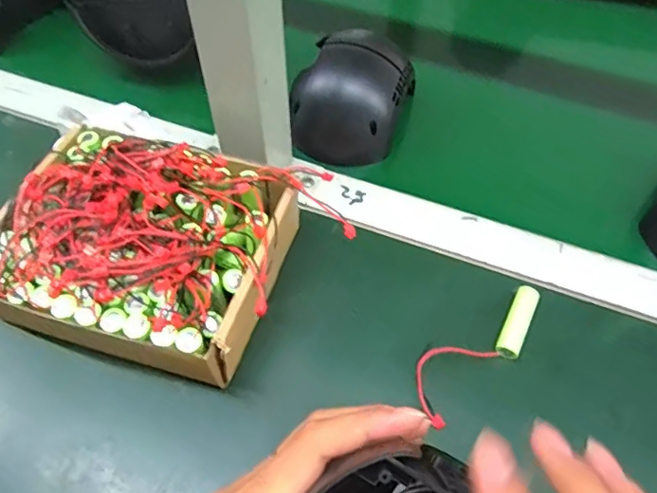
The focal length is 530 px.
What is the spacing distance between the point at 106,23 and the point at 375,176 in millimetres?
270

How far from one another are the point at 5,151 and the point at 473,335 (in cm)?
39.6

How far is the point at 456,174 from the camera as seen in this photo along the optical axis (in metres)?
0.518

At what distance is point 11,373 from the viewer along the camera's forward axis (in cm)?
33.1

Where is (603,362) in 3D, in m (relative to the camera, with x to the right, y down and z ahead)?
(0.178, 0.075, 0.339)

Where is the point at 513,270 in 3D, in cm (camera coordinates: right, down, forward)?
(13.2, 1.7, 37.8)

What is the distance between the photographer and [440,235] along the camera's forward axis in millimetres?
397

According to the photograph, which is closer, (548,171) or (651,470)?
(651,470)

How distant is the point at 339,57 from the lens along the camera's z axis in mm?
430

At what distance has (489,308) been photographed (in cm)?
35.5

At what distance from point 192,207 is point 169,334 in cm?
9.0

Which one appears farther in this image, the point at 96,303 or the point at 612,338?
the point at 612,338

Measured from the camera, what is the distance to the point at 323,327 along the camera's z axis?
357 mm

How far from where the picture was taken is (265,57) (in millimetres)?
329

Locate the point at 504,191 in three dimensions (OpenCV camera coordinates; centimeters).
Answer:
(17.2, -5.3, 51.4)

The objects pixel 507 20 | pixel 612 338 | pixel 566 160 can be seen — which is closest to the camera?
pixel 612 338

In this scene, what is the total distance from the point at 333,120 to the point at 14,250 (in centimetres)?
24.7

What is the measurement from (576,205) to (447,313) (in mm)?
222

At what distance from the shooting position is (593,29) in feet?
2.052

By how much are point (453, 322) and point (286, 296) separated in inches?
4.48

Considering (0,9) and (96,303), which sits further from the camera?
(0,9)

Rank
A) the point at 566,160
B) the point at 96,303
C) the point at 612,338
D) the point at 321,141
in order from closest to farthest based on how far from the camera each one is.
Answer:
the point at 96,303 < the point at 612,338 < the point at 321,141 < the point at 566,160

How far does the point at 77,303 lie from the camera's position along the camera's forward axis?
0.304 metres
